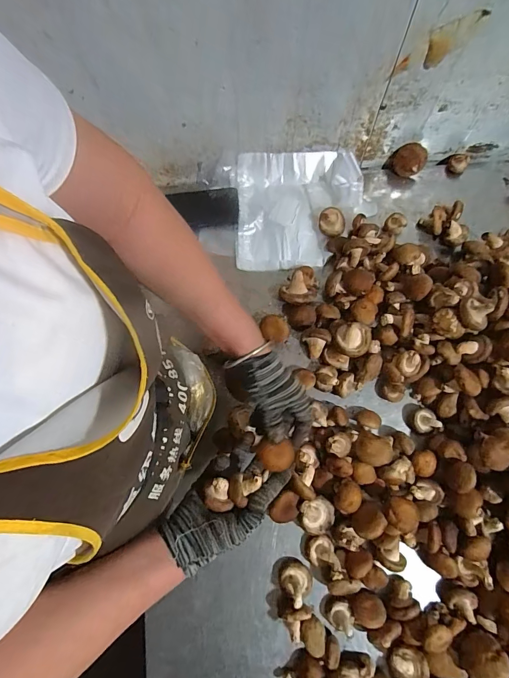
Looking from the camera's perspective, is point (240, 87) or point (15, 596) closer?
point (15, 596)

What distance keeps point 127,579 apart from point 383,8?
27.19 inches

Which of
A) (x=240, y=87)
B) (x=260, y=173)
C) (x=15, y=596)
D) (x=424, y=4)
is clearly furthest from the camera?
(x=260, y=173)

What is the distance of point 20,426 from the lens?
7.31 inches

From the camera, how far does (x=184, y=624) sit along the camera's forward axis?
500 mm

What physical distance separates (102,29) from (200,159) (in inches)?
8.92

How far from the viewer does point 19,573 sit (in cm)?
18.6

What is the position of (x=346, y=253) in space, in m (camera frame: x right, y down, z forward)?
(0.161, -0.141, 0.613)

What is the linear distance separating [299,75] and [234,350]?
40.8 cm

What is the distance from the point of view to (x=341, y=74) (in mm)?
526

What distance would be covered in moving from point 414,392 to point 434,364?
0.195 ft

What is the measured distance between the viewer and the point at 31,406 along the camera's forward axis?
7.48 inches

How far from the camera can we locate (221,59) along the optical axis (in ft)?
1.659

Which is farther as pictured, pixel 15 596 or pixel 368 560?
pixel 368 560

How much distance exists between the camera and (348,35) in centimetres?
47.2

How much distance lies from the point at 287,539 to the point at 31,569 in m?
0.421

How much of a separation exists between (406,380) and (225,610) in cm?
44.3

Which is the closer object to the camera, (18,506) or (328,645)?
(18,506)

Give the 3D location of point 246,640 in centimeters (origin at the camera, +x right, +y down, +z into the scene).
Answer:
(-1.0, 44.0, 48.6)

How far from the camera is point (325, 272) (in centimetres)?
66.4

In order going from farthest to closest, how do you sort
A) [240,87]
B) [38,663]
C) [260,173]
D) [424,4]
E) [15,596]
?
[260,173], [240,87], [424,4], [38,663], [15,596]

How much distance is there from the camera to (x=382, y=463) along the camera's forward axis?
0.499 meters

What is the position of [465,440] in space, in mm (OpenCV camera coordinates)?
(329, 160, 526)
